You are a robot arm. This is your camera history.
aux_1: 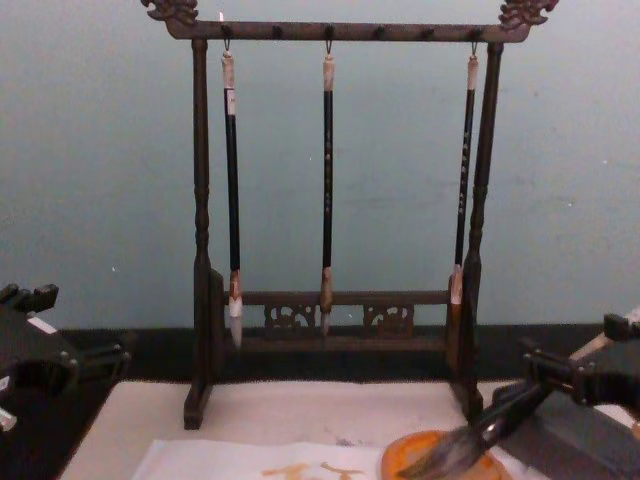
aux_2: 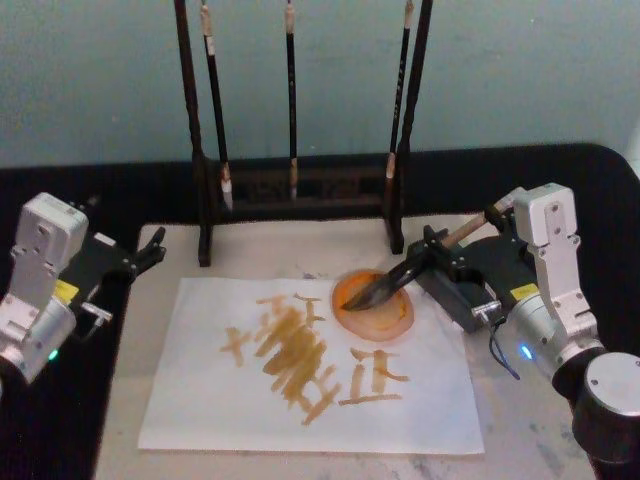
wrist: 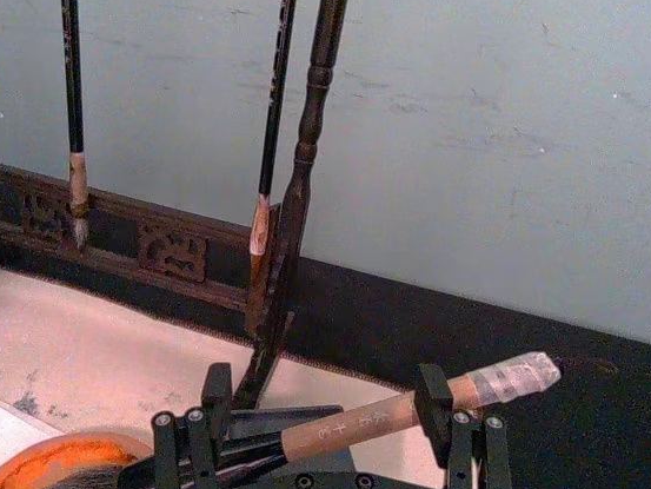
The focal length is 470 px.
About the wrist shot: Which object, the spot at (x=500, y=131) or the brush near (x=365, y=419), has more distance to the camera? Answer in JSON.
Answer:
{"result": "spot at (x=500, y=131)"}
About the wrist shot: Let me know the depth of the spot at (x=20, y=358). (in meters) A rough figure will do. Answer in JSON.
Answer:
{"result_m": 0.30}
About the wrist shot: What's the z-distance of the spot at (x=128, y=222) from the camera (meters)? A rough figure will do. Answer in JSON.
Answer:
{"result_m": 0.31}
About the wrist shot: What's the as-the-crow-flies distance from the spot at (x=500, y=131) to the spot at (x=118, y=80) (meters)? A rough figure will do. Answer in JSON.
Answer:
{"result_m": 0.36}
